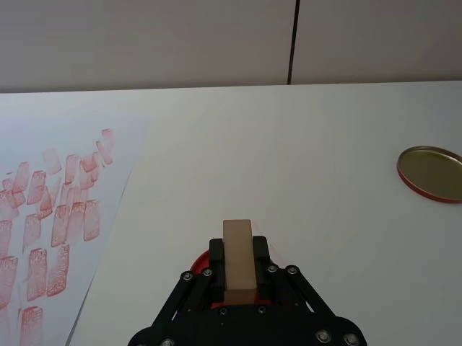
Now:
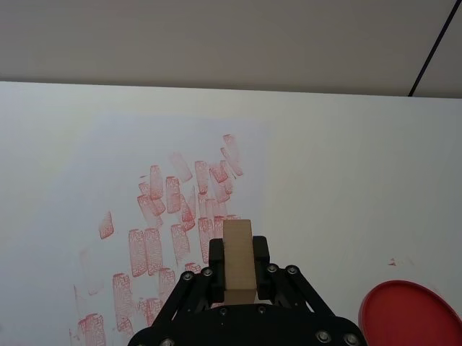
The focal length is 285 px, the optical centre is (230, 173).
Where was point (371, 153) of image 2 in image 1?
[239, 134]
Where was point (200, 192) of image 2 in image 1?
[65, 183]
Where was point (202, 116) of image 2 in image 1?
[85, 114]
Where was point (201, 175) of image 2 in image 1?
[70, 167]
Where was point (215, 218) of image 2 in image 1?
[74, 204]
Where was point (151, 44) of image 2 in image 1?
[34, 48]
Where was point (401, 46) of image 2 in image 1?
[263, 37]
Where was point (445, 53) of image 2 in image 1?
[302, 42]
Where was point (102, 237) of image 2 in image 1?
out of view
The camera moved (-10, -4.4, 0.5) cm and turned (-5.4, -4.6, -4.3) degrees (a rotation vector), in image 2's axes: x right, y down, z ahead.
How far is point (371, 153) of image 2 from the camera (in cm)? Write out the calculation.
In image 1: (239, 134)
Lens distortion: small
Without the rotation = (239, 134) rotated by (5.4, 4.6, 4.3) degrees = (266, 108)
Parallax in x = 266 - 371 = -105 px
Pixels from centre = 266 - 230 = 36 px
Depth = (focal length · move right - pixels from centre · move ahead) / parallax = (285 · (-10) - 36 · 0.5) / (-105) = (-2850 - 18) / (-105) = -2868 / (-105) = 27.3 cm
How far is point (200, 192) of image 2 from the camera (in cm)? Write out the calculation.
In image 1: (65, 183)
Lens distortion: small
Without the rotation = (65, 183) rotated by (5.4, 4.6, 4.3) degrees = (95, 145)
Parallax in x = 95 - 200 = -105 px
Pixels from centre = 95 - 230 = -135 px
Depth = (focal length · move right - pixels from centre · move ahead) / parallax = (285 · (-10) - (-135) · 0.5) / (-105) = (-2850 - (-67.5)) / (-105) = -2782.5 / (-105) = 26.5 cm
